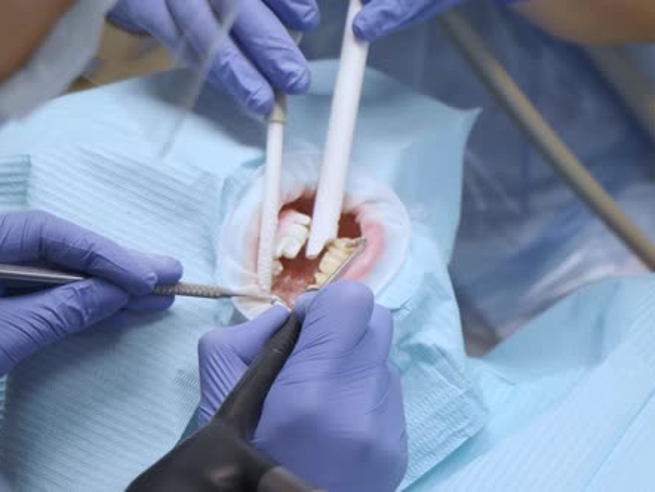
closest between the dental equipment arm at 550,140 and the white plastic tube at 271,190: The white plastic tube.
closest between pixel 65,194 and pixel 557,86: Pixel 65,194.
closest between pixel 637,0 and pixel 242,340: Pixel 242,340.
